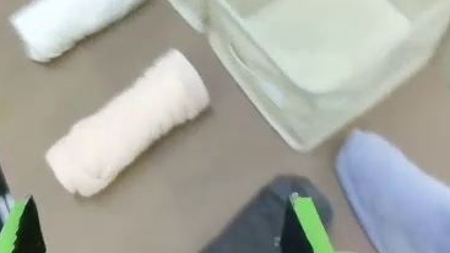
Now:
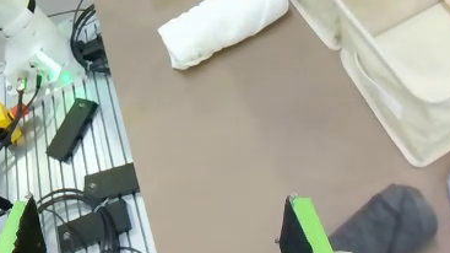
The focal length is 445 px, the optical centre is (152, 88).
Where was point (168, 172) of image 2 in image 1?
[39, 176]
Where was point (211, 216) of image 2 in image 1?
[91, 220]
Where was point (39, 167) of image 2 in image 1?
out of view
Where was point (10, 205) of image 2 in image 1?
out of view
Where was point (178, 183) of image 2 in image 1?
[51, 187]
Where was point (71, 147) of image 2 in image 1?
out of view
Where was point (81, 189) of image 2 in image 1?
out of view
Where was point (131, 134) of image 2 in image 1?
out of view
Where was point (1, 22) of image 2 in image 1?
out of view
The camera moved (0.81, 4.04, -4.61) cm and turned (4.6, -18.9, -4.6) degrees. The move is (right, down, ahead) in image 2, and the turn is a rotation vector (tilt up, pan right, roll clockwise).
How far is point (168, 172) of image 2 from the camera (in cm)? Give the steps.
Match in image 1: (39, 176)
Lens distortion: too large to triangulate
Depth ≈ 64.8 cm
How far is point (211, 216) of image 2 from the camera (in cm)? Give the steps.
Match in image 1: (91, 220)
Lens distortion: too large to triangulate
Depth ≈ 57.9 cm
